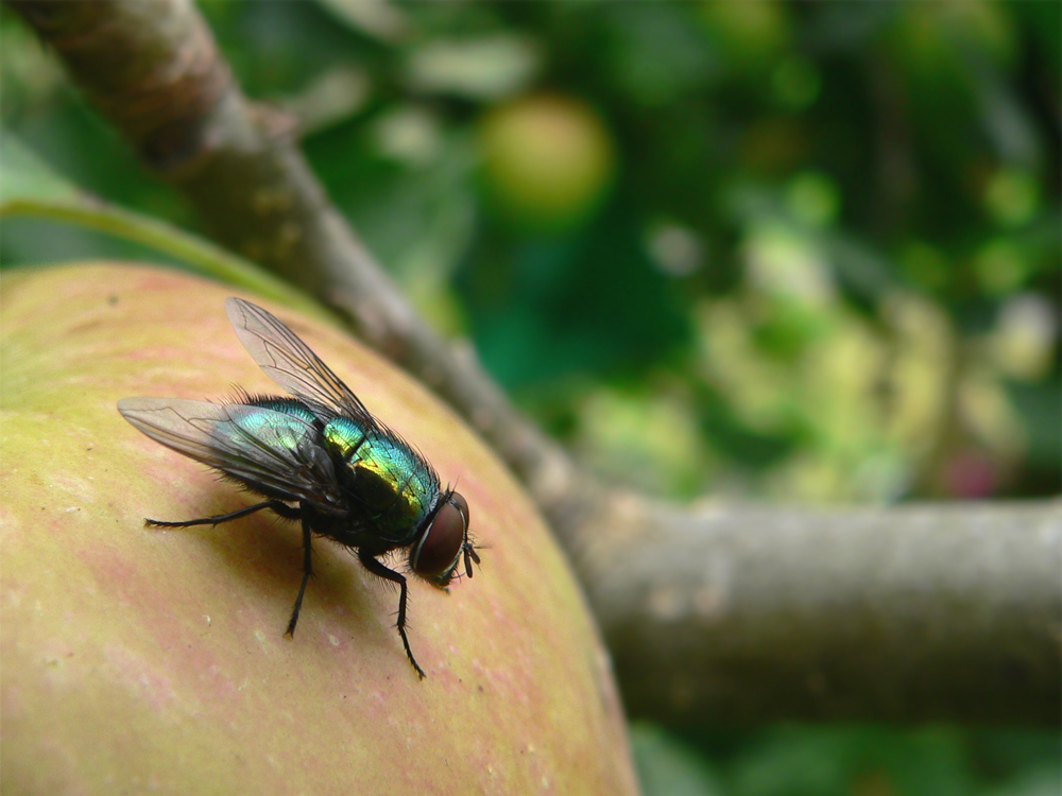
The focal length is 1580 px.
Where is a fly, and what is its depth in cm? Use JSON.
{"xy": [319, 464], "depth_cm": 4.4}
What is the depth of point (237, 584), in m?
0.041
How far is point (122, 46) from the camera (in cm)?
5.5
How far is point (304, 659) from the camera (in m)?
0.040
